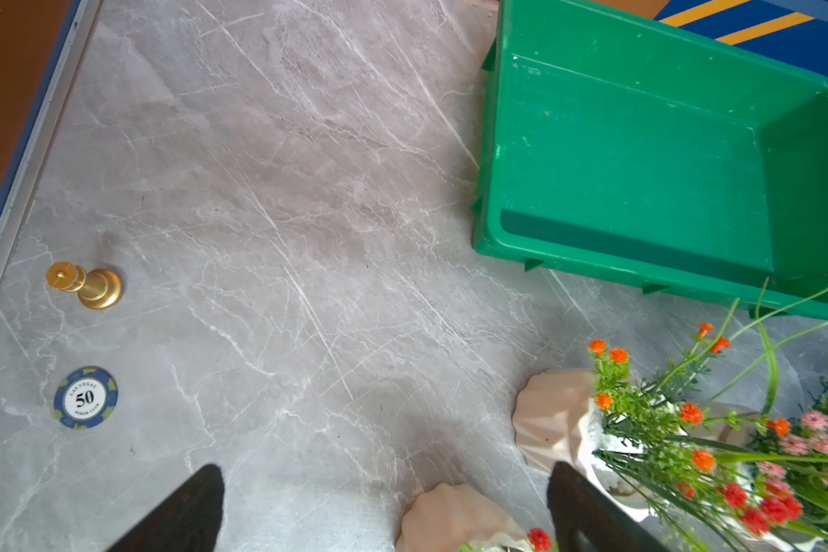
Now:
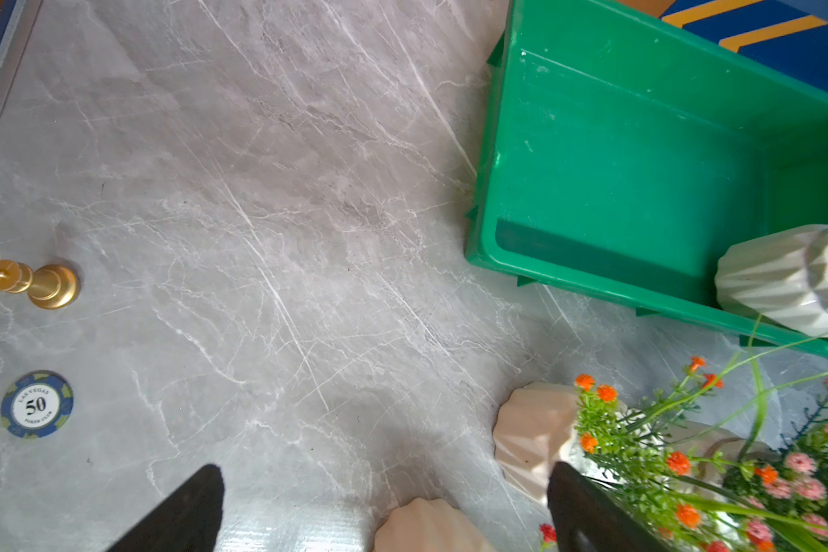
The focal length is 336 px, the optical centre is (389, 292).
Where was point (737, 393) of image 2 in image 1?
[756, 376]
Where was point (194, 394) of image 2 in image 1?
[228, 385]
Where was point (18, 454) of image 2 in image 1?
[69, 444]
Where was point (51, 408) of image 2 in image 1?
[98, 400]
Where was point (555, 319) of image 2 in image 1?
[567, 308]
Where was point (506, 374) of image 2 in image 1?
[522, 361]
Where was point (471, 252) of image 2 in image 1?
[479, 239]
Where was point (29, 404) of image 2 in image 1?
[78, 397]
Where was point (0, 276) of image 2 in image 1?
[59, 276]
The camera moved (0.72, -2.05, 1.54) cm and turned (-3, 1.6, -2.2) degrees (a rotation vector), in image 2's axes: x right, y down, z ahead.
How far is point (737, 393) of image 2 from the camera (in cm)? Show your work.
Match in image 1: (756, 376)
Lens distortion: small
Without the rotation = (756, 376) rotated by (3, -1.6, 2.2) degrees = (729, 369)
Disparity in y = 369 - 393 = -24 px
Pixels from centre = 369 - 292 = 77 px
Depth = (focal length * move down - pixels from centre * move ahead) / disparity = (336 * (-2.05) - 77 * 1.54) / (-24) = (-688.8 - 118.58) / (-24) = -807.38 / (-24) = 33.6 cm
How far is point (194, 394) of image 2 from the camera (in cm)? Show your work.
Match in image 1: (228, 385)
Lens distortion: small
Without the rotation = (228, 385) rotated by (3, -1.6, 2.2) degrees = (215, 361)
Disparity in y = 361 - 394 = -33 px
Pixels from centre = 361 - 292 = 69 px
Depth = (focal length * move down - pixels from centre * move ahead) / disparity = (336 * (-2.05) - 69 * 1.54) / (-33) = (-688.8 - 106.26) / (-33) = -795.06 / (-33) = 24.1 cm
